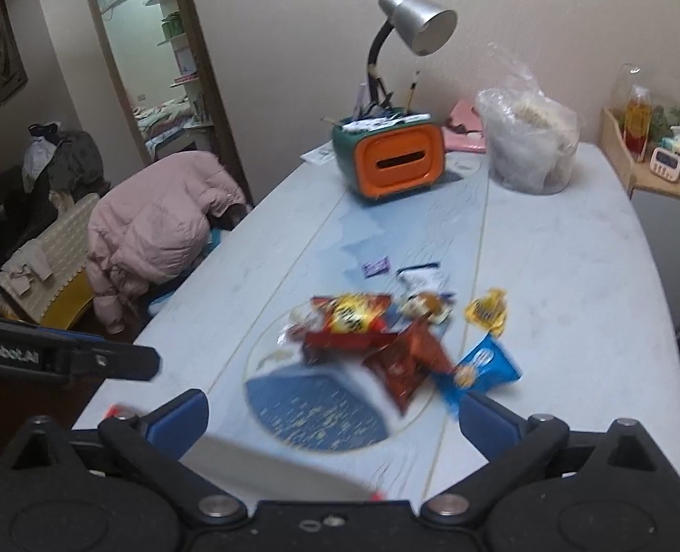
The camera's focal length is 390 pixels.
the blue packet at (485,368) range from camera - 15.2 in
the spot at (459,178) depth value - 31.2 in
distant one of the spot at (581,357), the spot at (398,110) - The spot at (398,110)
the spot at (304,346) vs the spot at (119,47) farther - The spot at (119,47)
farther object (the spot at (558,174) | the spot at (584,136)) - The spot at (584,136)
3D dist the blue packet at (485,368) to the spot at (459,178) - 20.5 in
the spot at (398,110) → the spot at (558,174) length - 13.8 in
